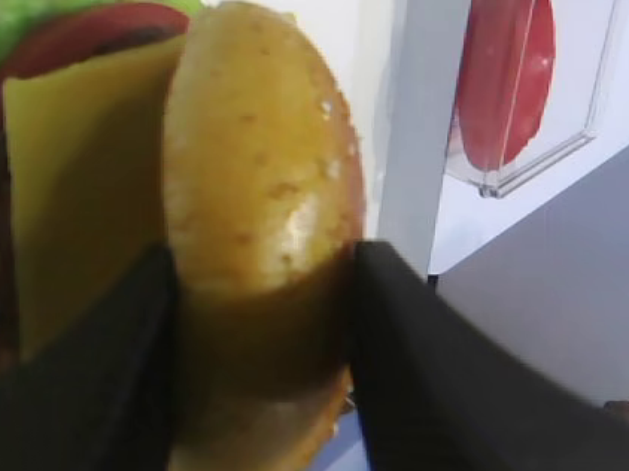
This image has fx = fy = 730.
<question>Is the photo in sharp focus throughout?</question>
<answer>No, the photo is noticeably soft, and the dark shapes near the bottom are especially blurred.</answer>
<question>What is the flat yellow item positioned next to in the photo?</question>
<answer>The flat yellow item is next to the golden-brown, bun-like object, which partly covers it.</answer>
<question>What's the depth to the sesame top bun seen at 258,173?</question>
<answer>The sesame top bun seen at 258,173 sits about 100mm away.</answer>
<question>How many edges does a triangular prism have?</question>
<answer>A triangular prism has nine edges.</answer>
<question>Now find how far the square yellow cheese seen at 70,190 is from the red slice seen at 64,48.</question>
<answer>Roughly 29mm.</answer>
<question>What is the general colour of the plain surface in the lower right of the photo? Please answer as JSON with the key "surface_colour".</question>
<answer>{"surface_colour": "bluish grey"}</answer>
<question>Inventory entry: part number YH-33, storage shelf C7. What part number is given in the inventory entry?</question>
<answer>The part number given in the inventory entry is YH-33.</answer>
